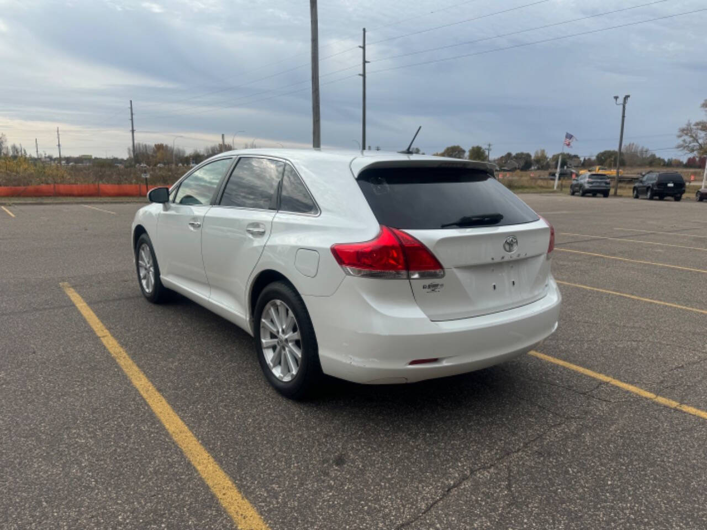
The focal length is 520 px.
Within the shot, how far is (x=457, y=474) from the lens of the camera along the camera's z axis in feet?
8.86

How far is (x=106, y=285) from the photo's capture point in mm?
6613

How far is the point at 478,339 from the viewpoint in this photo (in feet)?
9.84

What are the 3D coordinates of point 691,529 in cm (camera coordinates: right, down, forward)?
(150, 117, 231)

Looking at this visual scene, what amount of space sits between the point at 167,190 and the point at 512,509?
13.8ft

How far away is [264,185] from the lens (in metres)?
3.89

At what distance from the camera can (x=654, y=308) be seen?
5.99m

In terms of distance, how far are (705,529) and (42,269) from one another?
805 centimetres

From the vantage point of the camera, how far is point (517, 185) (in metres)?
50.9

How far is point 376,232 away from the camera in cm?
288

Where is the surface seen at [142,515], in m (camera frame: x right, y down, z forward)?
(-0.95, 1.12, 2.34)

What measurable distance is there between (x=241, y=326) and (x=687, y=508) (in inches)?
116

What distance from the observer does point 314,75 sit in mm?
19266

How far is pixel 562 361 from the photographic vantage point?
4266 mm

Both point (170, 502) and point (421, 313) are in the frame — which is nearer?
point (170, 502)

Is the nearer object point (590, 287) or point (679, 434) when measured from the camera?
point (679, 434)

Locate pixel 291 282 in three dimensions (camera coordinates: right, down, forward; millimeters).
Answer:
(-381, 108, 3227)

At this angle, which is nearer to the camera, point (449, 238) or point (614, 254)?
point (449, 238)

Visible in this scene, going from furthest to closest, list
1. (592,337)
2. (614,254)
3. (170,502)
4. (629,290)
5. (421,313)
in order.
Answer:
(614,254)
(629,290)
(592,337)
(421,313)
(170,502)

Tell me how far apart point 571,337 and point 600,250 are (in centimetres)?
641

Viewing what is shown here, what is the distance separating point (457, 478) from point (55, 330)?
12.8ft

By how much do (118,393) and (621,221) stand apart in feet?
58.6

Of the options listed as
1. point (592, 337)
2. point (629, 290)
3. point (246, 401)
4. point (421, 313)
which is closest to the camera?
point (421, 313)
